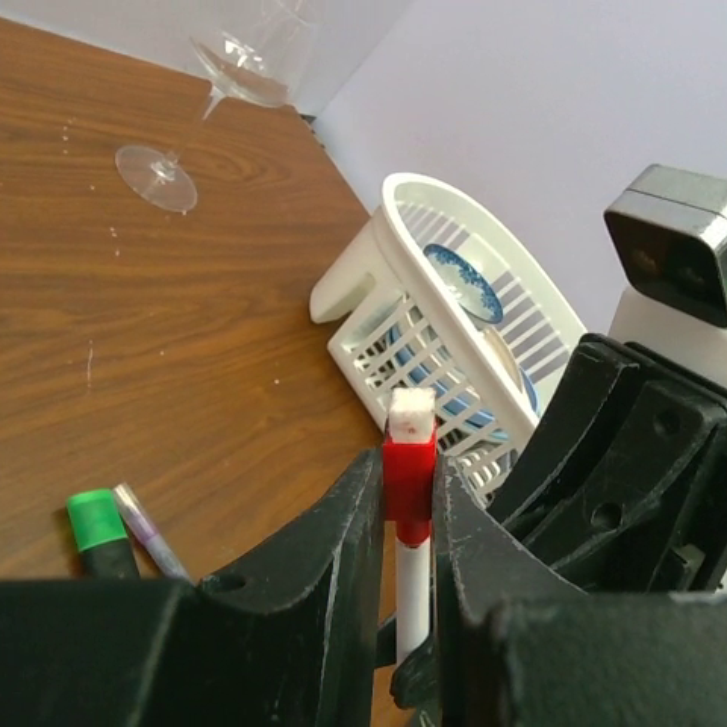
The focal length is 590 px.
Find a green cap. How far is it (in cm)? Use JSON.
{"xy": [93, 514], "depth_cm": 33.7}
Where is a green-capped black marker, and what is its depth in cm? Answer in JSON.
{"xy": [106, 556], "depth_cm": 33.0}
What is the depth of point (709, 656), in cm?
3.1
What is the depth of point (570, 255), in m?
0.83
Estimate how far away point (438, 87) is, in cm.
87.2
